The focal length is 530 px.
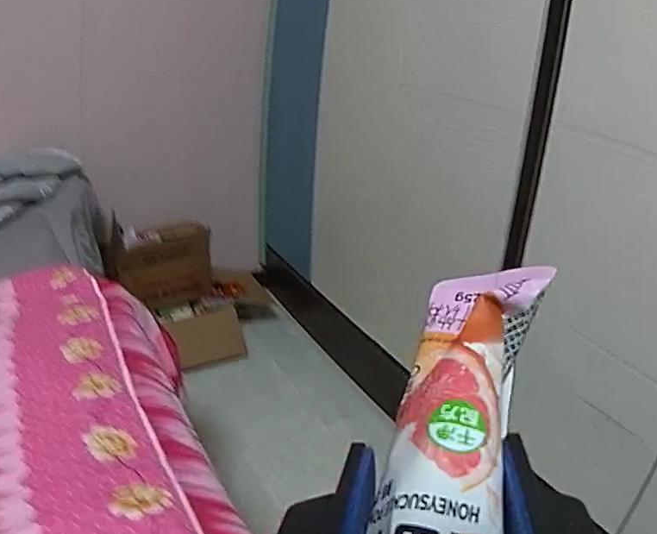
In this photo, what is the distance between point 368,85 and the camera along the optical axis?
120.4cm

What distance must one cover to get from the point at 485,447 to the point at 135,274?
1479 millimetres

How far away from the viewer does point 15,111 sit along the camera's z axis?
1370 mm

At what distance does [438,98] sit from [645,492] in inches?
32.15

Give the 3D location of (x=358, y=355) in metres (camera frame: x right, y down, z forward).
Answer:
(0.081, 0.246, 1.455)

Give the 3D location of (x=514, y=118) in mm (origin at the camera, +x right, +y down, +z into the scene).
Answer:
(304, -258, 835)

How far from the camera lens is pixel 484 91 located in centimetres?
88.5

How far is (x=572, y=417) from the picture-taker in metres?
0.814

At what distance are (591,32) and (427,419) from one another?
771 millimetres

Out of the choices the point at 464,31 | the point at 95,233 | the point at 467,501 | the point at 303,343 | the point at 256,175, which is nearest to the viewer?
the point at 467,501

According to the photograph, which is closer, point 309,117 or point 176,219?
point 309,117

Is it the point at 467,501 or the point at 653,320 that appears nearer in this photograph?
the point at 467,501

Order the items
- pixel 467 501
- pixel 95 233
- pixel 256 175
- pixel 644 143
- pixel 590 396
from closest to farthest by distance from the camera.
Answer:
pixel 467 501
pixel 644 143
pixel 590 396
pixel 95 233
pixel 256 175

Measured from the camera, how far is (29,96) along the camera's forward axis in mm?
1375

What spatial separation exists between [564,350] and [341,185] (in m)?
0.763

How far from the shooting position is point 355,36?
121.6cm

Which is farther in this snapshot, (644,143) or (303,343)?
(303,343)

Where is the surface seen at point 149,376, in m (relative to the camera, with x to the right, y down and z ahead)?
(-0.215, 0.122, 0.594)

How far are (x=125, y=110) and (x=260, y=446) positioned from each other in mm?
1087

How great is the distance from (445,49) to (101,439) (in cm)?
88.2

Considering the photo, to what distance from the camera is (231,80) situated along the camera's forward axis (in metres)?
1.669

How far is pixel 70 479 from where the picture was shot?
0.402m

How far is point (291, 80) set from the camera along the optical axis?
5.112 feet
